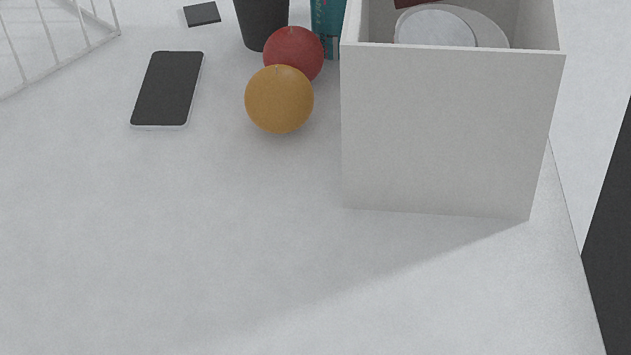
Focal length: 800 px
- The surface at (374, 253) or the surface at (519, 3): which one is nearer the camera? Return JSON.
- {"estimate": "surface at (374, 253)"}
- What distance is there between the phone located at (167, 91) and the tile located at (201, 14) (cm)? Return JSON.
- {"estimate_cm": 17.6}
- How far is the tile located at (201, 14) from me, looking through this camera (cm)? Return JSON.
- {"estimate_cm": 114.8}
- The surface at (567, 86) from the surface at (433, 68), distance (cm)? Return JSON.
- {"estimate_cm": 186.9}
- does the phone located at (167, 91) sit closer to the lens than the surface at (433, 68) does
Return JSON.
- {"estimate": false}
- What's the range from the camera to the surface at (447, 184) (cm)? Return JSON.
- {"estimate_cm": 83.7}
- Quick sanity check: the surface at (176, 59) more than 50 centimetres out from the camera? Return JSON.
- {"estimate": true}
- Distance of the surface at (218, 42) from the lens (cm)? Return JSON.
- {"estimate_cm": 110.7}
